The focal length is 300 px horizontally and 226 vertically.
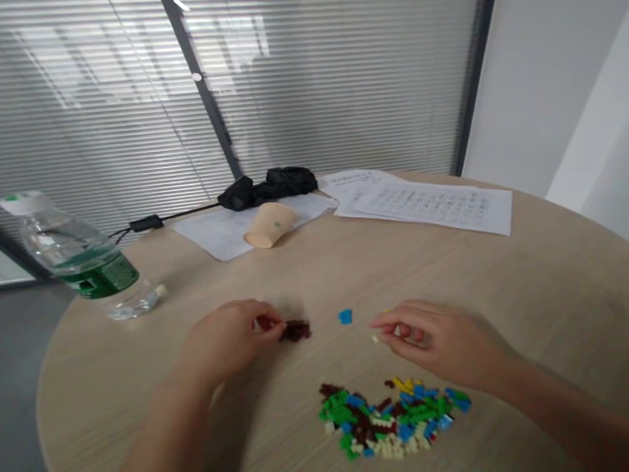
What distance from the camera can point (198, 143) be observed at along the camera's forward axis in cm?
353.5

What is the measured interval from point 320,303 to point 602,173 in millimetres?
1117

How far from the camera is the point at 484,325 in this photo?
346 mm

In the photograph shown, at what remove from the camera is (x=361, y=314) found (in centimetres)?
38.7

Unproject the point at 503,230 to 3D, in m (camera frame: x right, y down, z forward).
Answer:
(0.330, -0.013, 0.498)

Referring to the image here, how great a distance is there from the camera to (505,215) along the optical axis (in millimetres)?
538

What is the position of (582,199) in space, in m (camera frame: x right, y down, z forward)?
(0.922, -0.165, 0.944)

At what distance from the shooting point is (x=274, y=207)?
0.552 metres

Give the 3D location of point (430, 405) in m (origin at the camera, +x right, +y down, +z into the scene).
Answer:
(0.104, 0.198, 0.275)

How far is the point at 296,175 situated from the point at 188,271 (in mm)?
346

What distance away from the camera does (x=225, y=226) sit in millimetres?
620

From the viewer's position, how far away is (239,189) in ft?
2.134

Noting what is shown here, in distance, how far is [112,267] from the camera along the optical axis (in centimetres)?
37.8

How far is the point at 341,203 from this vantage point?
649 millimetres

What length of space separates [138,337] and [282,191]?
1.406 feet

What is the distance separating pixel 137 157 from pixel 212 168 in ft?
2.252

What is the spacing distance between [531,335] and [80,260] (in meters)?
0.512

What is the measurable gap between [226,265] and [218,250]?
53 millimetres
